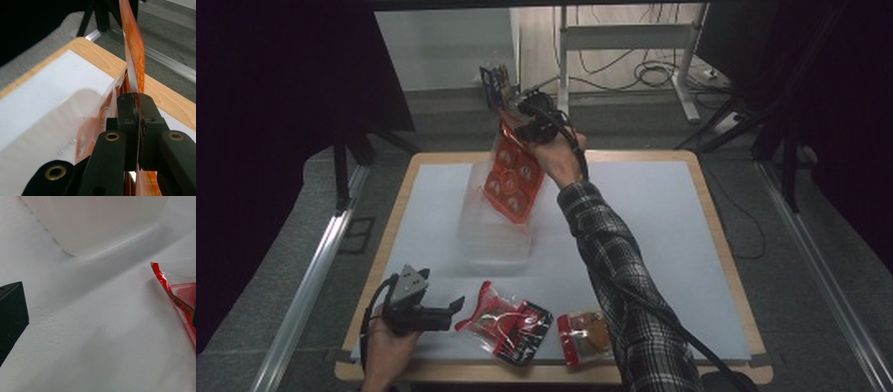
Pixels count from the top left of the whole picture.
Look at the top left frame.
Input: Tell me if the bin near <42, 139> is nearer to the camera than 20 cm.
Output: No
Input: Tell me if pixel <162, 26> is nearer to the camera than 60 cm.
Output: No
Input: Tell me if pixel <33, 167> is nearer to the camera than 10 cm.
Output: No
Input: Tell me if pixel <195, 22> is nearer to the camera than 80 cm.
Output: No
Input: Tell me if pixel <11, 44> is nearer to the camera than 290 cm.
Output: Yes
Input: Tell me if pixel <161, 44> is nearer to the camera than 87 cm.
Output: No
